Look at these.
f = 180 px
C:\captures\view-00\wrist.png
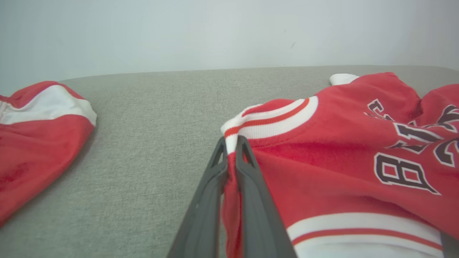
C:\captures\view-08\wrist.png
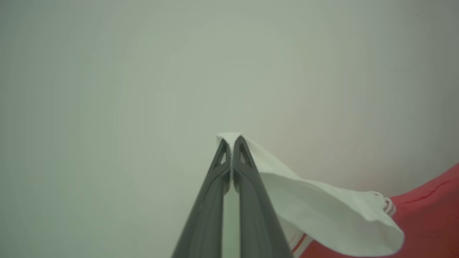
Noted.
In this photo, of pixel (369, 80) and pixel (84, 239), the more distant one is pixel (369, 80).
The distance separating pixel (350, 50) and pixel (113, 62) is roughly 43.7 centimetres.
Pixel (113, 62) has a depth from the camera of 24.5 centimetres.
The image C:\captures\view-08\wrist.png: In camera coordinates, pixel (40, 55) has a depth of 23.0 centimetres.
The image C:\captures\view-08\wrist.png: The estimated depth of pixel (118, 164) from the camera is 24.1 centimetres.
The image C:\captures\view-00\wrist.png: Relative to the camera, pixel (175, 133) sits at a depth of 19.1 centimetres.
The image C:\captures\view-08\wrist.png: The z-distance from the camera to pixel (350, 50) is 34.5 centimetres.
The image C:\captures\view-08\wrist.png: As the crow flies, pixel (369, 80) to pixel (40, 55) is 59.2 centimetres.
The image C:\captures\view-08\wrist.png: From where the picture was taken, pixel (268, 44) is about 29.7 centimetres away.
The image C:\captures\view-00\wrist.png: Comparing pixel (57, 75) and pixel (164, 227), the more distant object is pixel (57, 75).
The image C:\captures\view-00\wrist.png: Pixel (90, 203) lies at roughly 13.7 centimetres from the camera.
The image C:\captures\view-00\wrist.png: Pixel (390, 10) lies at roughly 45.1 centimetres from the camera.
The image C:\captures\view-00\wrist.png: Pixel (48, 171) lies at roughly 13.7 centimetres from the camera.
